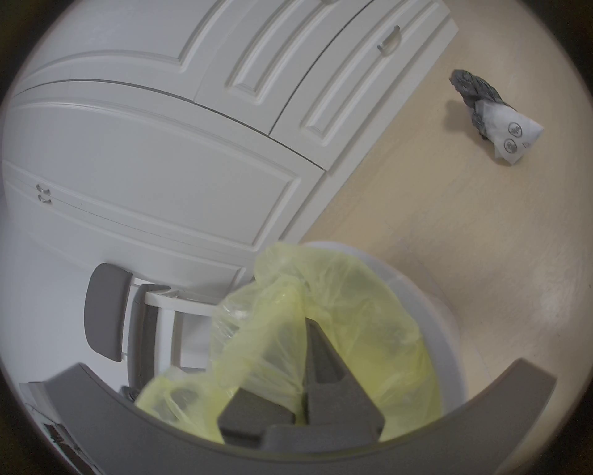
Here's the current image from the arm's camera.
Determine whether the surface at column 333, row 146 is positioned farther from the camera than the surface at column 339, row 193.
no
What's the distance to the surface at column 235, row 179 from the camera position in centimeters?
37.7
Compute the depth of the surface at column 396, row 160 in camera coordinates. In centimeters, please.
32.6
So which is further, the surface at column 394, row 170 or the surface at column 345, row 208?
surface at column 345, row 208
How far is the surface at column 187, row 177 from me, looking through this camera in centimeters?
33.5
